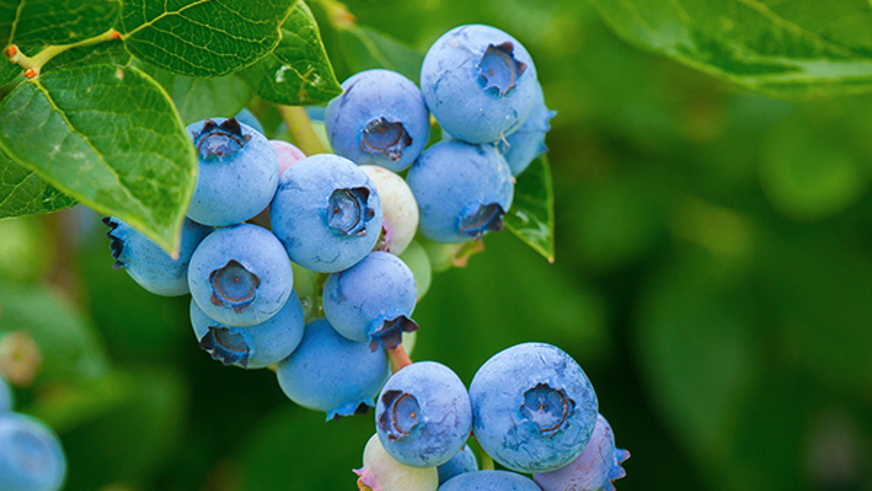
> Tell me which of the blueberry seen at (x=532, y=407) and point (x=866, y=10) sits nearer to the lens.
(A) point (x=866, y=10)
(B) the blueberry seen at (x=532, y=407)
B
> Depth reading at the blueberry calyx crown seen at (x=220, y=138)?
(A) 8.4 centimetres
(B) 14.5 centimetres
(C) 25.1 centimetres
B
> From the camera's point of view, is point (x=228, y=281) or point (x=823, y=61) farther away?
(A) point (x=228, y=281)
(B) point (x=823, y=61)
B
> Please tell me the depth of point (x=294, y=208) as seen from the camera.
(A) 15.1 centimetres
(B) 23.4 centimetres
A
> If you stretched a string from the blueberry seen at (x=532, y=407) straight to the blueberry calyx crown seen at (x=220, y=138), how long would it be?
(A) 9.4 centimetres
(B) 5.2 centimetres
B
